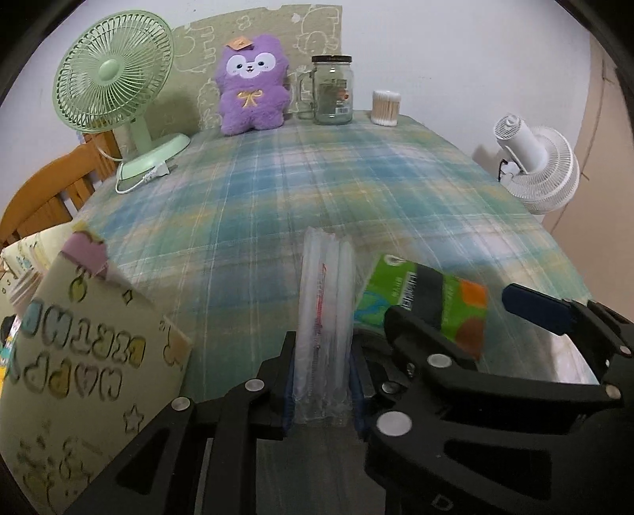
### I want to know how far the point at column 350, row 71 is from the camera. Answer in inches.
12.6 inches

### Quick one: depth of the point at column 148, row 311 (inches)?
3.4 inches

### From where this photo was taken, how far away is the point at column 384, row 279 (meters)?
0.129 meters

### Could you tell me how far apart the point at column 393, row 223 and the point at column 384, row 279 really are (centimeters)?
8.8 centimeters

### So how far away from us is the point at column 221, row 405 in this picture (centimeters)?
7.0 centimeters

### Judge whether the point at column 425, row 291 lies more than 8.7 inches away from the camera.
no

